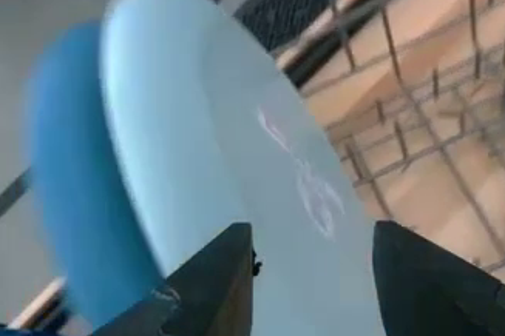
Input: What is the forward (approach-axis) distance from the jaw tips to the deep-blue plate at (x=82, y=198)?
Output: About 50mm, forward only.
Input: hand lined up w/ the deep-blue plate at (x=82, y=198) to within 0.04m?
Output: nope
